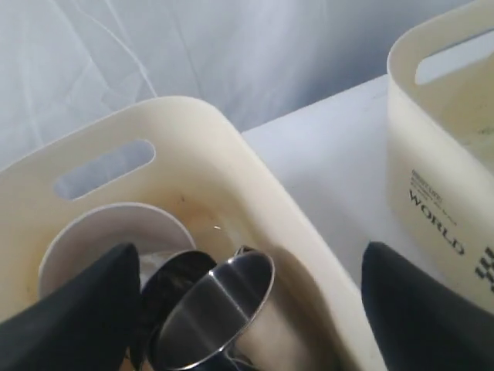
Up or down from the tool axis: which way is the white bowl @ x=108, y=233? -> Down.
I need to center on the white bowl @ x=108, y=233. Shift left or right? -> Left.
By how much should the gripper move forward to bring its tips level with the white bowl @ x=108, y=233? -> 0.133 meters.
